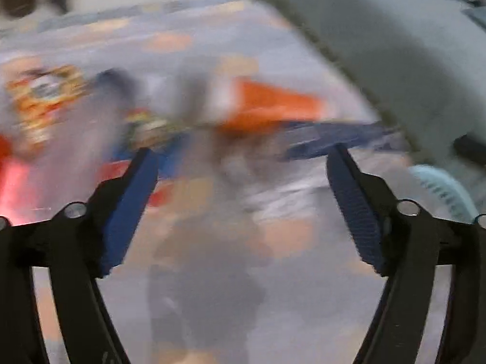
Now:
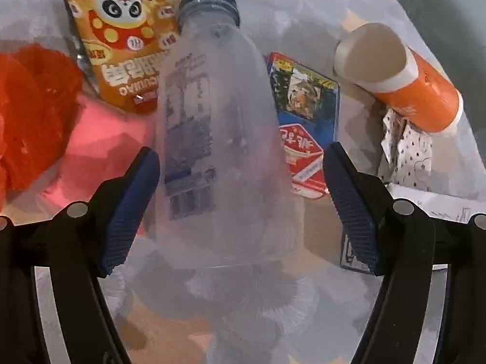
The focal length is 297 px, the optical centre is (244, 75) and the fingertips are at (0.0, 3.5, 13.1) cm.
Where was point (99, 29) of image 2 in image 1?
[29, 107]
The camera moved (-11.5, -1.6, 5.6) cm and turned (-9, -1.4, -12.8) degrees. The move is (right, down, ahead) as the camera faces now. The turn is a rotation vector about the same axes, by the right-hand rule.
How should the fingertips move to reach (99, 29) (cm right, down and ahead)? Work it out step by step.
Match in image 1: (29, 107)
Lens distortion: too large to triangulate
Depth: about 17.2 cm
Right of the camera: about -9.2 cm
Down from the camera: about -3.0 cm
From the fingertips = (right, down, depth) - fingertips = (-9.2, -3.0, 17.2) - (0.0, 3.5, 13.1) = (-9.2, -6.5, 4.1) cm
Between the fingers? no
